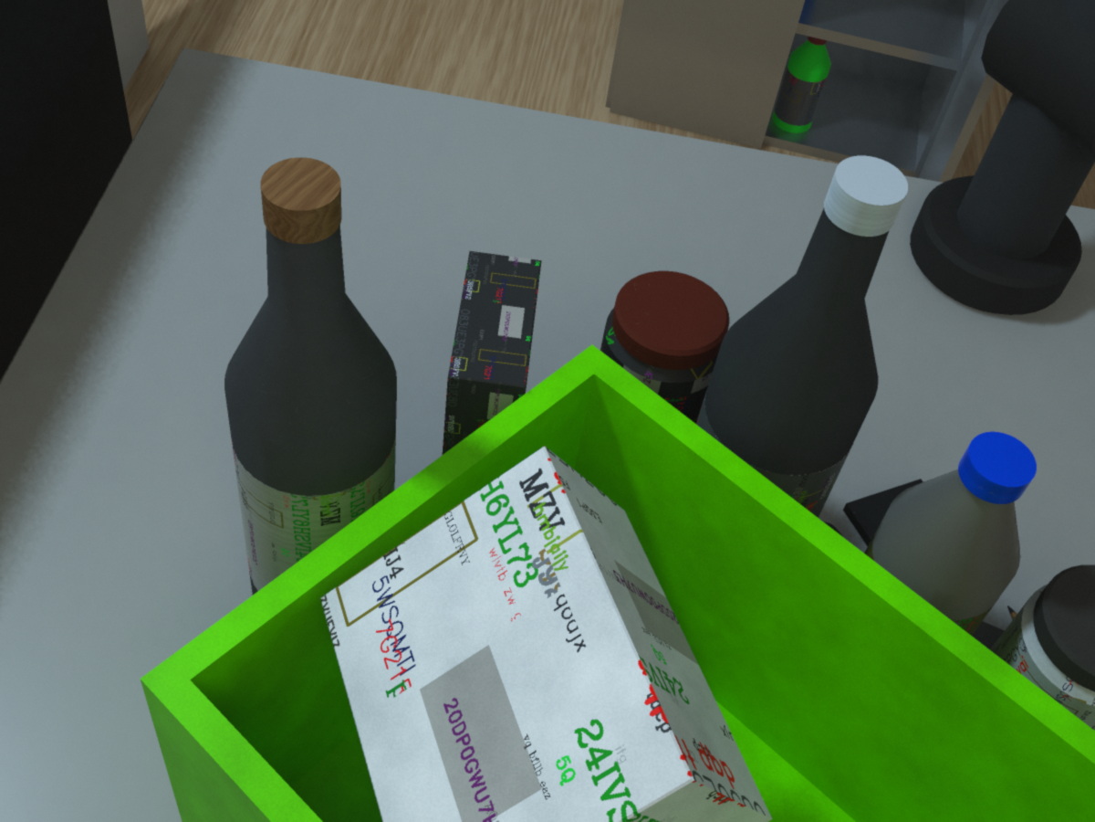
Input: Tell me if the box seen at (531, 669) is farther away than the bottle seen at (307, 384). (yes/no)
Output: no
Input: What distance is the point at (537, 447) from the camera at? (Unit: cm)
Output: 62.2 centimeters
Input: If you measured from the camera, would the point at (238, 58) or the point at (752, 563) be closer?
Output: the point at (752, 563)
